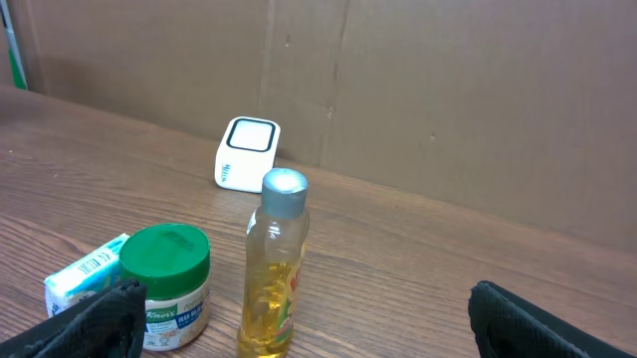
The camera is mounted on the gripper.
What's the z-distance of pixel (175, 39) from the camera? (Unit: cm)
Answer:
66.2 centimeters
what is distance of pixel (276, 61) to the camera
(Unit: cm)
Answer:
61.3 centimeters
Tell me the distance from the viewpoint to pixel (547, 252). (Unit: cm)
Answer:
50.1 centimeters
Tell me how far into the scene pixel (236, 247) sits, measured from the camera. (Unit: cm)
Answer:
39.5 centimeters
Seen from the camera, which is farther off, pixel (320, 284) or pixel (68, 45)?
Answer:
Pixel (68, 45)
